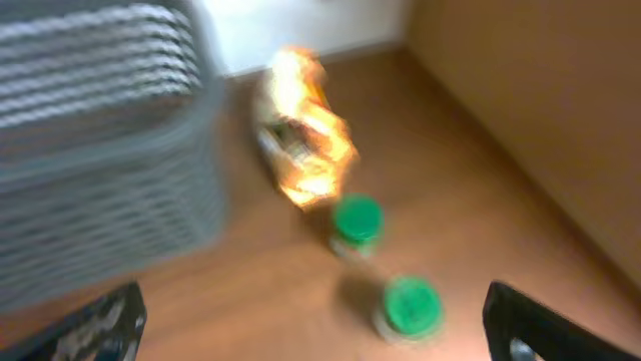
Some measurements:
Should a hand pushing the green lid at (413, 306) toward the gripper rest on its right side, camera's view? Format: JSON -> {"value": "yes"}
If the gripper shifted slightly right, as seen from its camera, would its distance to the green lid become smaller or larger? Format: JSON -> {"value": "smaller"}
